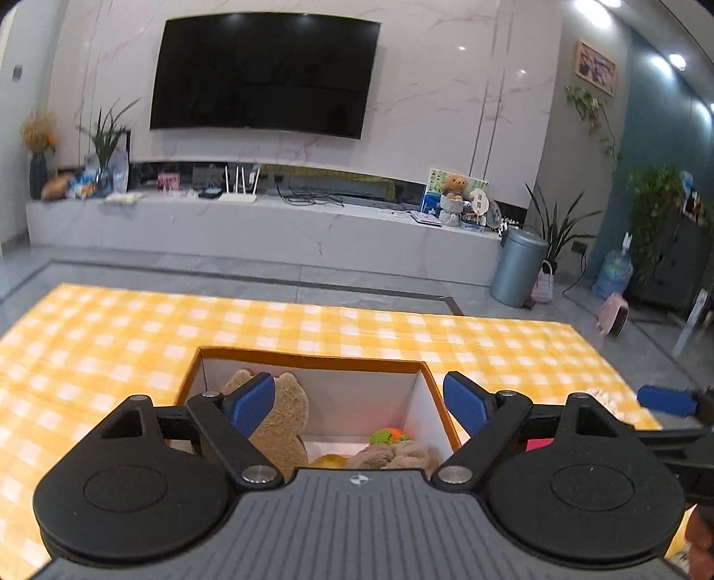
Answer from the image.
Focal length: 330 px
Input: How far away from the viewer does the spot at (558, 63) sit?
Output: It's 5 feet away.
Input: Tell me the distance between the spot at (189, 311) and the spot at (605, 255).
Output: Roughly 9 feet.
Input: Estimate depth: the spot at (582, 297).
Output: About 7 feet.
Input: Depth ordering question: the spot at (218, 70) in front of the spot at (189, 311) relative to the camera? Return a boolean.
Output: False
